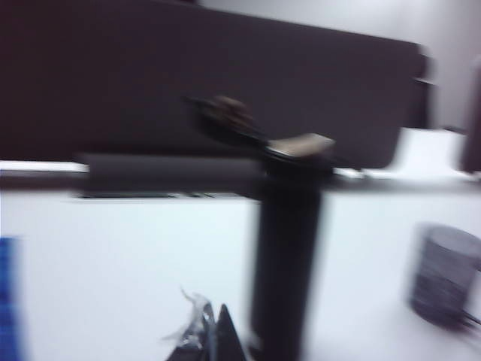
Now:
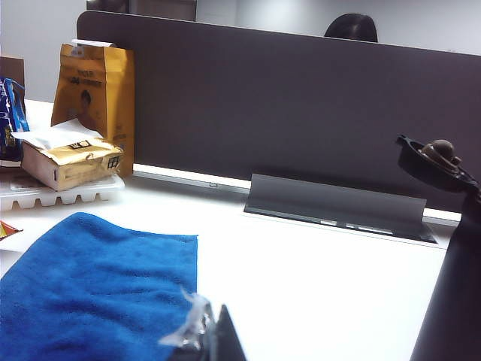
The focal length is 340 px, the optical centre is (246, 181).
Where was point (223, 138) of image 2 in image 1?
[43, 117]
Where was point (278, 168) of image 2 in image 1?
[117, 145]
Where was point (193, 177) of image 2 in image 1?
[14, 166]
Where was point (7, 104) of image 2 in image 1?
out of view
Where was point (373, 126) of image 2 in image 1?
[208, 94]
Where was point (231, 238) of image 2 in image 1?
[63, 231]
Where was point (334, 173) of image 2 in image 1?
[177, 144]
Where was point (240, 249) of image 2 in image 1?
[74, 241]
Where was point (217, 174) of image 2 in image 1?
[43, 159]
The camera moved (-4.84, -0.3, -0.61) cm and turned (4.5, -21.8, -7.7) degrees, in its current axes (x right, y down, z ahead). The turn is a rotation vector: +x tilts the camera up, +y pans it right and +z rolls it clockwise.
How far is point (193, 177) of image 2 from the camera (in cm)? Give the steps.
In image 1: (14, 166)
Lens distortion: small
With the camera's turn undone = (14, 166) rotated by (-4.5, 21.8, 7.7) degrees = (172, 175)
Shift in x = 172 - 193 = -21 px
Pixels from centre = 172 - 246 = -74 px
Depth = (focal length * move right - pixels from centre * move ahead) / shift = (340 * (-4.84) - (-74) * (-0.61)) / (-21) = (-1645.6 - 45.14) / (-21) = -1690.74 / (-21) = 80.5 cm
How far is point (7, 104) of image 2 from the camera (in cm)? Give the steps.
In image 1: out of view, so can't triangulate
Estimated depth ≈ 58.2 cm
